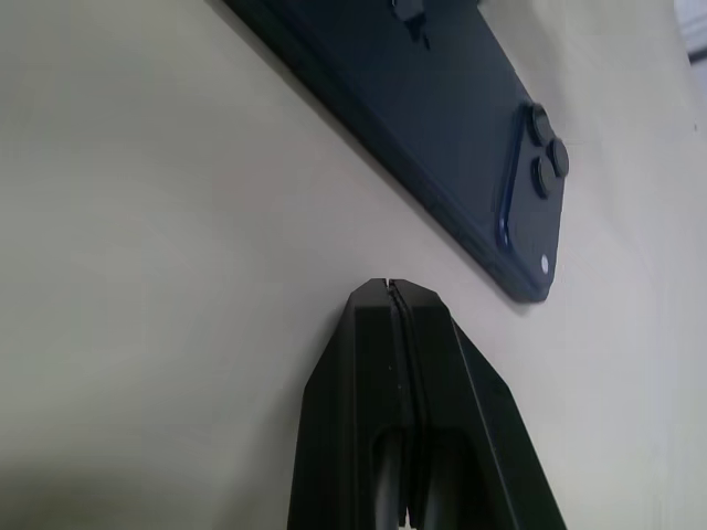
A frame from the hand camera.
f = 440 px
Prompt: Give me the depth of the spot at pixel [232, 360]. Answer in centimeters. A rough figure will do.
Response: 8

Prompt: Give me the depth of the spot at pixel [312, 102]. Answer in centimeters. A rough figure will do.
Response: 10

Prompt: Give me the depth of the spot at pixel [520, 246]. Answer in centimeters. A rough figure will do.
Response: 14

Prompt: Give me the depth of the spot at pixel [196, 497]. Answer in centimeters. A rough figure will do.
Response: 7

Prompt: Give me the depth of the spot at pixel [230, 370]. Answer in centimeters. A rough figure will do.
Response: 8

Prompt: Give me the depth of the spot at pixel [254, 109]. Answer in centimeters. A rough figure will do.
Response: 9

